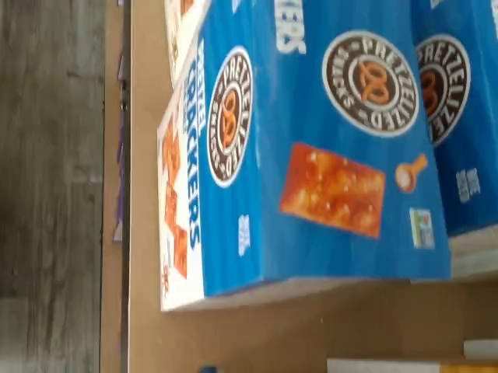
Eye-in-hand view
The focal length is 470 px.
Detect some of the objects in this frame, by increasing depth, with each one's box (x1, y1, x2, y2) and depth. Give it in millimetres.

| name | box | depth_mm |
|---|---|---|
| blue pretzel cracker box | [158, 0, 450, 310] | 151 |
| blue pretzel cracker box | [412, 0, 498, 235] | 216 |
| white and yellow box | [165, 0, 211, 87] | 329 |

